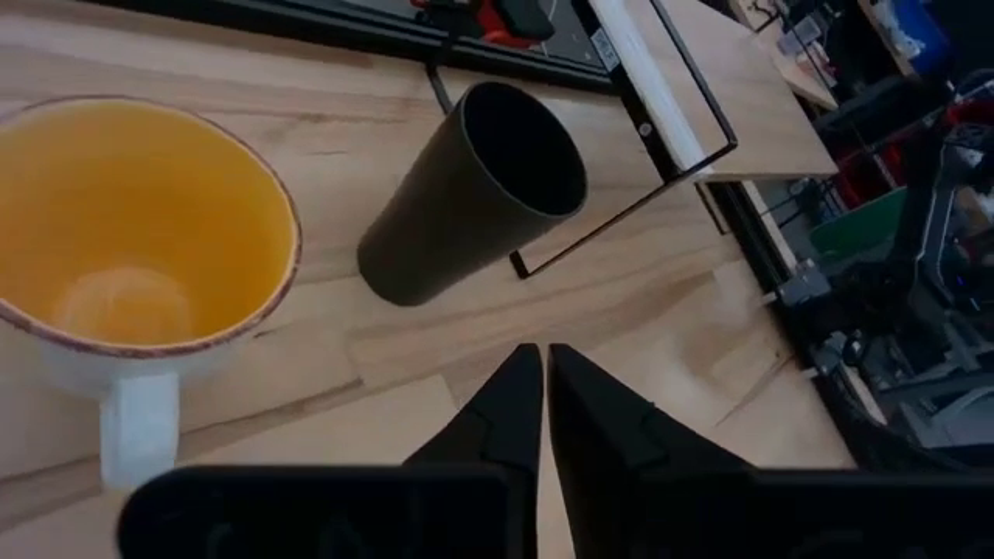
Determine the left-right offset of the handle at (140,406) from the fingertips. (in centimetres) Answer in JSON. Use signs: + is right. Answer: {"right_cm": -11.1}
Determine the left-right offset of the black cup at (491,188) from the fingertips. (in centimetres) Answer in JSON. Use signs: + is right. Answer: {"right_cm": -1.4}
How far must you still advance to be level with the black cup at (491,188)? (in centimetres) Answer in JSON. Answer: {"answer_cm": 11.9}
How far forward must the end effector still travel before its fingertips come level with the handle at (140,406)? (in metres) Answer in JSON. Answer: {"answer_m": 0.023}
